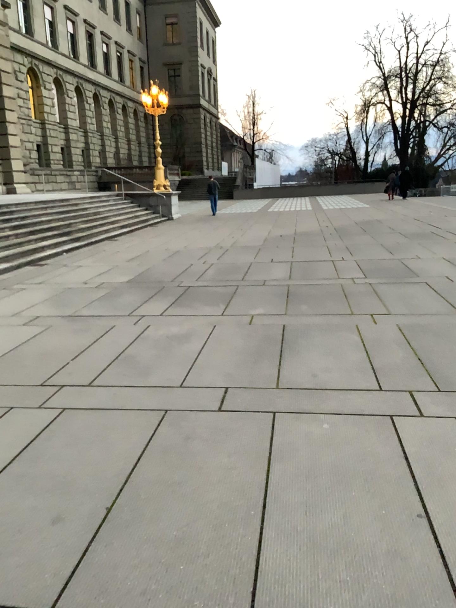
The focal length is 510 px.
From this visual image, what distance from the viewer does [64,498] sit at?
255 cm

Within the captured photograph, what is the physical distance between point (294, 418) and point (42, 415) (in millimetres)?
1720

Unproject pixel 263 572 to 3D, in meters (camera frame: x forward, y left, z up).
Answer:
(2.02, -0.15, -1.09)

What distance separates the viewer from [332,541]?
2158mm

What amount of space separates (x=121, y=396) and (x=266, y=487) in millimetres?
1556

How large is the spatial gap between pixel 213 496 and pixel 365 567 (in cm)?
80

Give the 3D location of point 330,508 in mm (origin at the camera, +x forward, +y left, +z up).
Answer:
(2375, -483, -988)

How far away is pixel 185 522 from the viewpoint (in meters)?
2.32

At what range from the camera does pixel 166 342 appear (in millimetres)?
4984

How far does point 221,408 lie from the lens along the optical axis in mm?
3490

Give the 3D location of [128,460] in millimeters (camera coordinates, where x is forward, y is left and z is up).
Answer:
(2873, 560, -926)

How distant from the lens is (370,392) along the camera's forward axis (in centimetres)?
363

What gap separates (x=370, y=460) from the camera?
2.76m

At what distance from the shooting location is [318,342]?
4789 mm

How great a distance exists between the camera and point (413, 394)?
3.55 metres

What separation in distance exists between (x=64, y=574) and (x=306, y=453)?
4.57 ft

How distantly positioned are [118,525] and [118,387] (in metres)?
1.67
